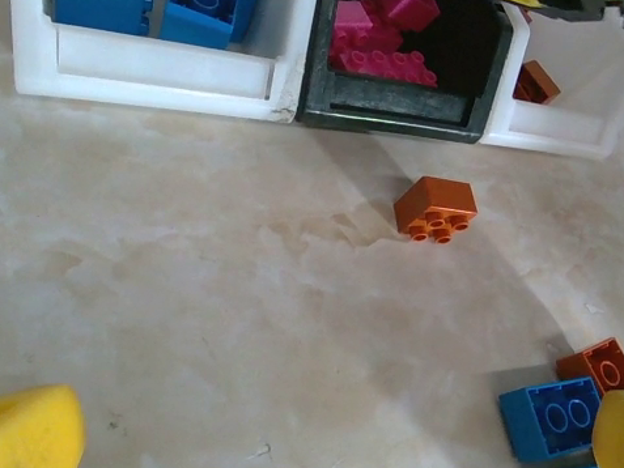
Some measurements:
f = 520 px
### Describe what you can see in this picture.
Toy building bricks in orange and blue lie on a mottled beige surface, with white and dark bins holding more bricks along the top and yellow gripper fingertips at the lower edges.

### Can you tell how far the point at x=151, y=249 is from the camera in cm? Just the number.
22.7

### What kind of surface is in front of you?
It is a pale beige surface with a mottled, marble-like pattern.

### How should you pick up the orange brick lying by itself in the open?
Grip it gently but firmly by two opposite flat sides, keeping clear of the studs.

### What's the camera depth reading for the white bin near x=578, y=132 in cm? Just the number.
33.6

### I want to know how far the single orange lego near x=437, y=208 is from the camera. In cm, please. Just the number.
26.2

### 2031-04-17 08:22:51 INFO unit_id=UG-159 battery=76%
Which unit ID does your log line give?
UG-159

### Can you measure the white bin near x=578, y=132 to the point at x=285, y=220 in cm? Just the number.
21.6

